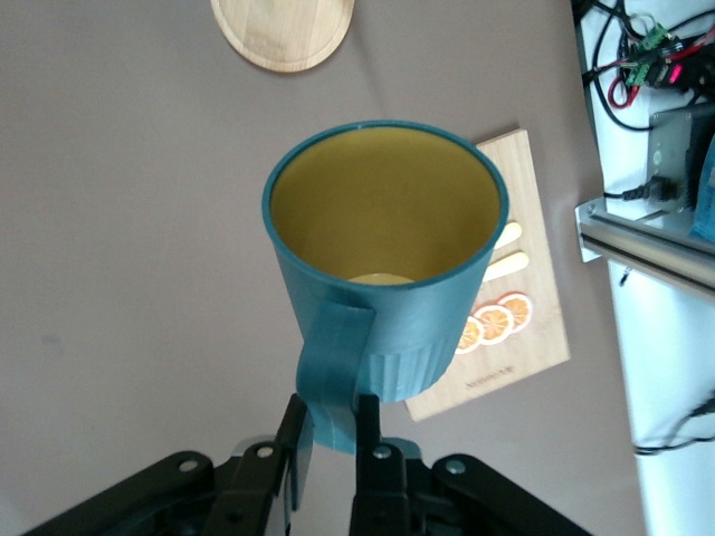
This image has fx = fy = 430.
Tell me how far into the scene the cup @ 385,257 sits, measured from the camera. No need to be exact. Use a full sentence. The cup @ 385,257 appears at a camera distance of 22 centimeters.
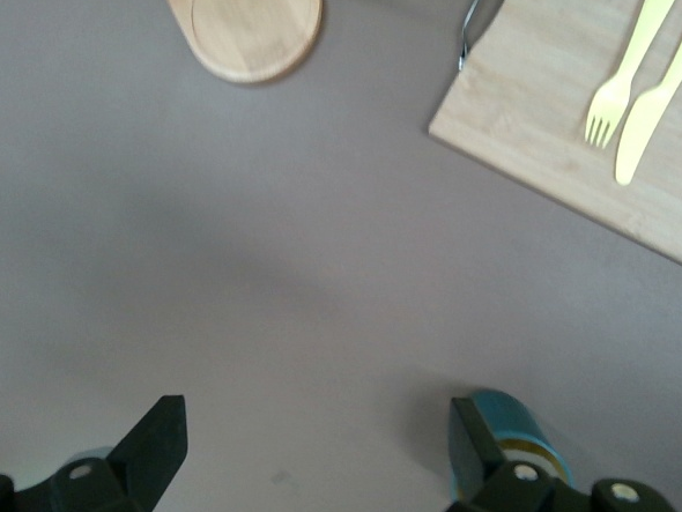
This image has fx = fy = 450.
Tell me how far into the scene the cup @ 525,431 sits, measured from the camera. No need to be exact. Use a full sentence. The cup @ 525,431 appears at a camera distance of 34 centimeters.
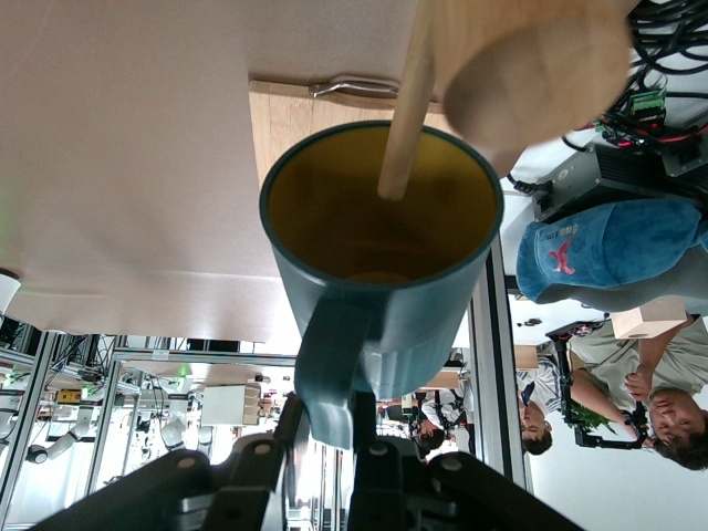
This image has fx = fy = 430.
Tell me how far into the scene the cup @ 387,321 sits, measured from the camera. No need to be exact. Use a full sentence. The cup @ 387,321 appears at a camera distance of 13 centimeters.
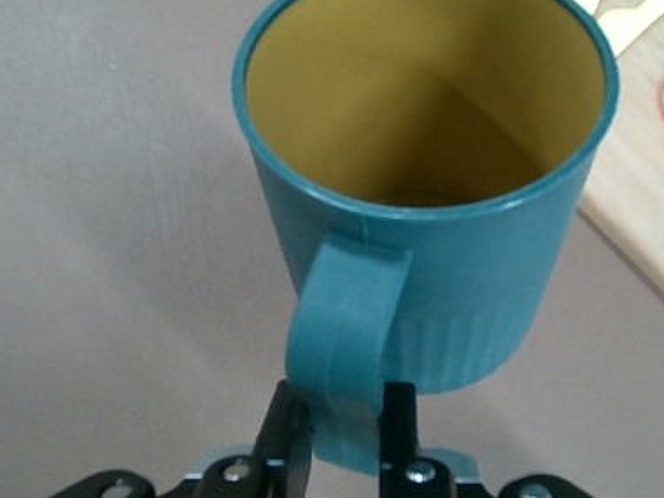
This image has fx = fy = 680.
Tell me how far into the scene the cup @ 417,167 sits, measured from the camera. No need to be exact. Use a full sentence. The cup @ 417,167 appears at a camera distance of 22 centimeters.
